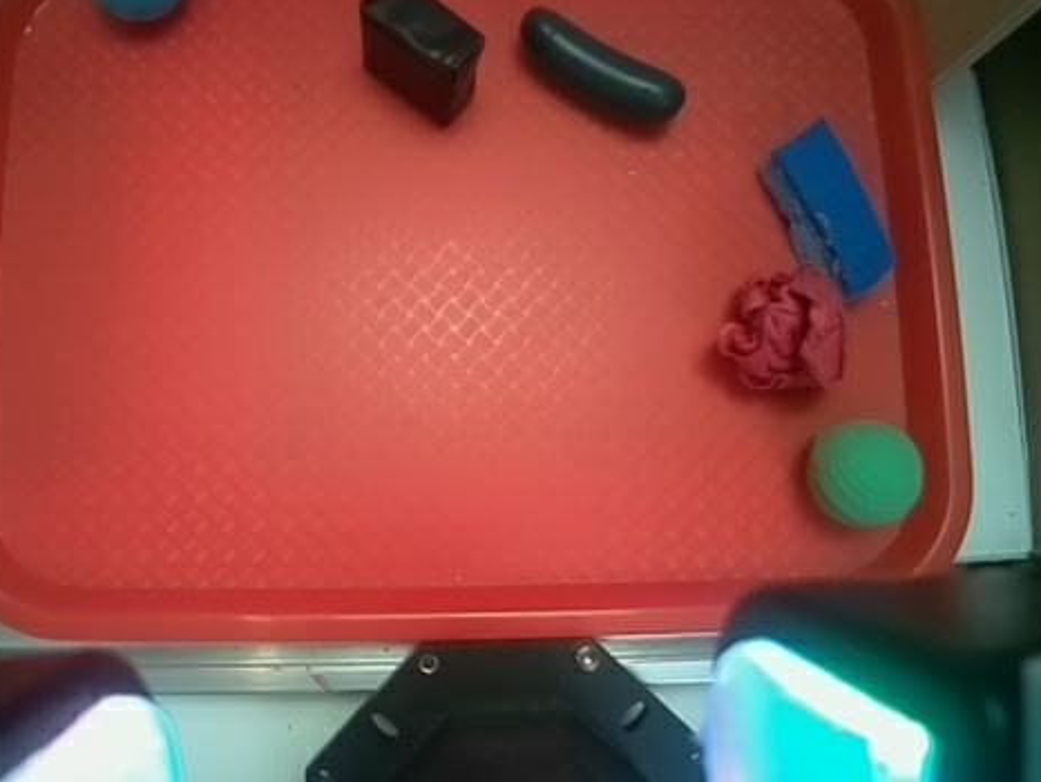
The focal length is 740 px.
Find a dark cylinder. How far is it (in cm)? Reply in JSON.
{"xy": [604, 70], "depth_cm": 29.9}
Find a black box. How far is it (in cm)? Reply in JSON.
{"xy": [421, 45], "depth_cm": 27.5}
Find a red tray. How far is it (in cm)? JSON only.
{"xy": [438, 537], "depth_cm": 29.6}
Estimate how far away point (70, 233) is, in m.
0.304
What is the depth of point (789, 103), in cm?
31.5
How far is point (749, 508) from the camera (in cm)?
30.0
